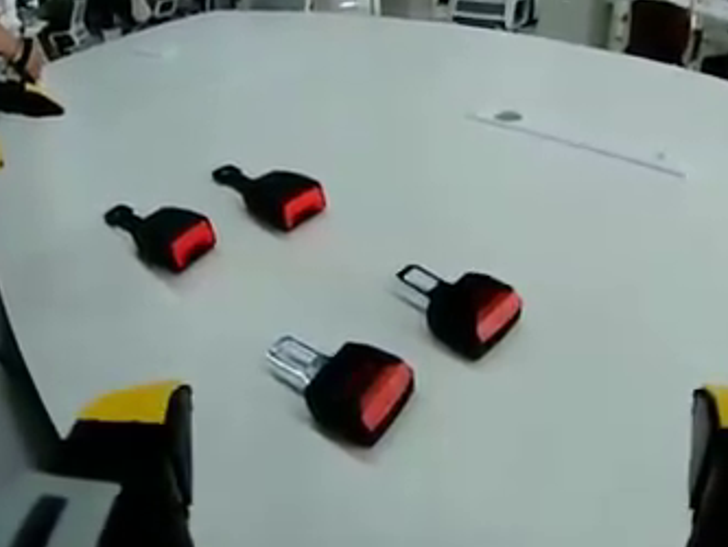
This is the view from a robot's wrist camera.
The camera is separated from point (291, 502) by 22cm.
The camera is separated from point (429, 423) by 25cm.
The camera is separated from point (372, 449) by 24cm.
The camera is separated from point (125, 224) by 42cm.
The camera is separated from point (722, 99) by 66cm.
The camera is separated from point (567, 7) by 257cm.
